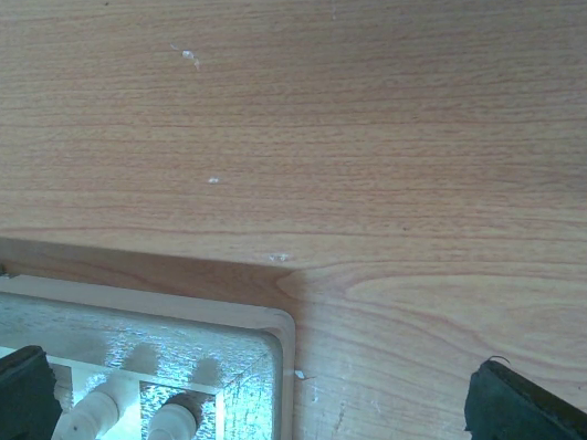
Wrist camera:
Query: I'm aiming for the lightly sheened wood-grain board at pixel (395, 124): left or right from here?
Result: right
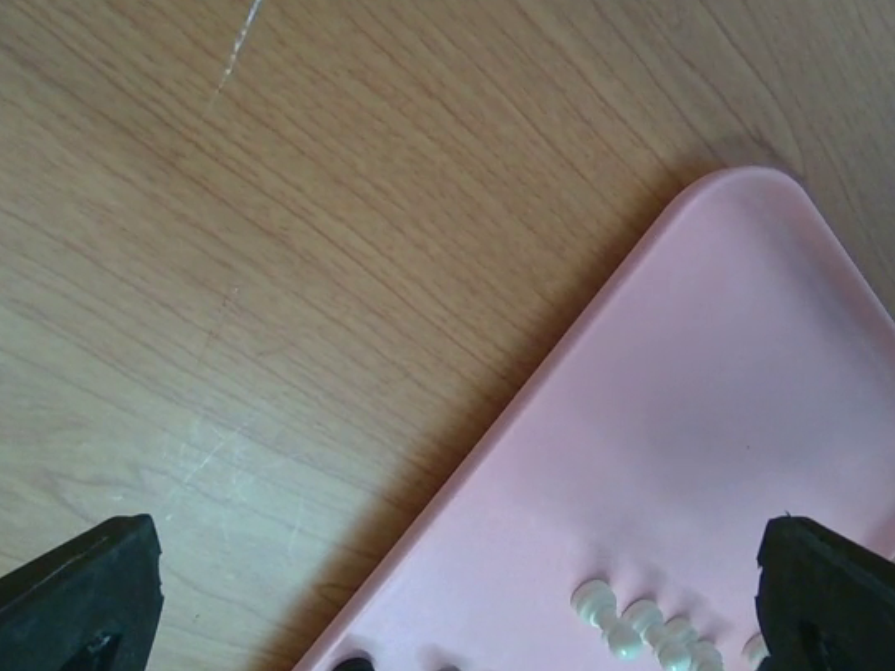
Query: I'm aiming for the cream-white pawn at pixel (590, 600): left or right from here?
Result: right
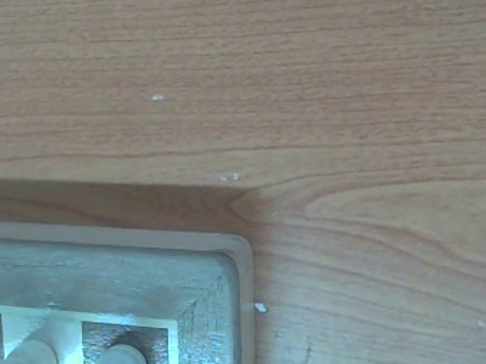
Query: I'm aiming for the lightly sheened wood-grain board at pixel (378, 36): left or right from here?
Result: right
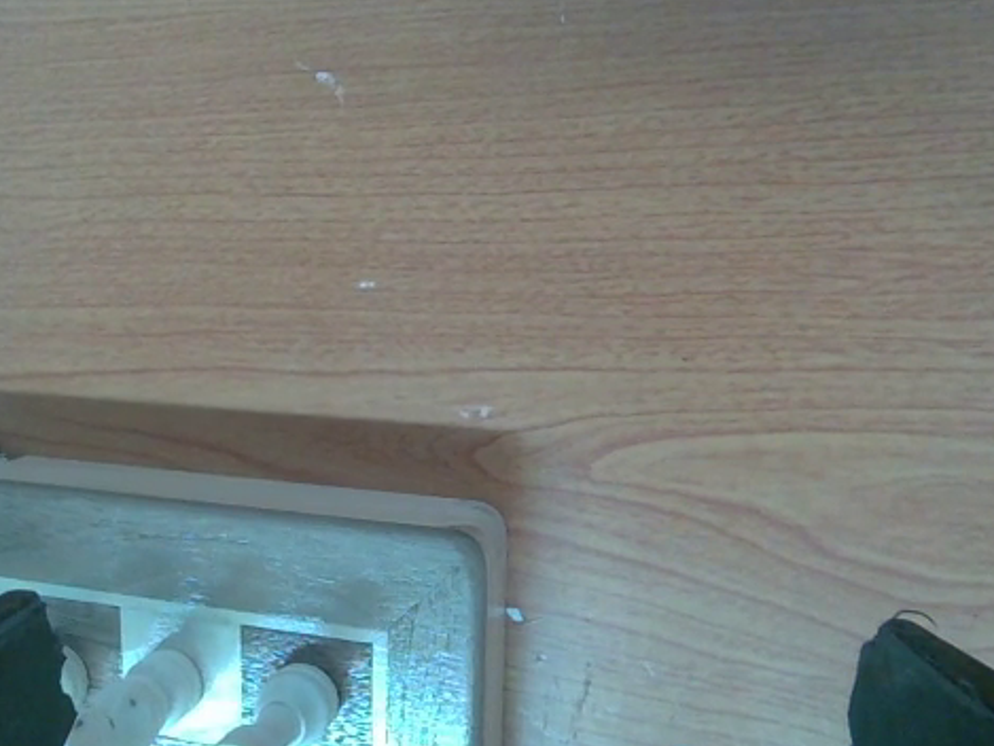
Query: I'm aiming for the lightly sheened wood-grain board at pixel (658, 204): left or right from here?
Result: right
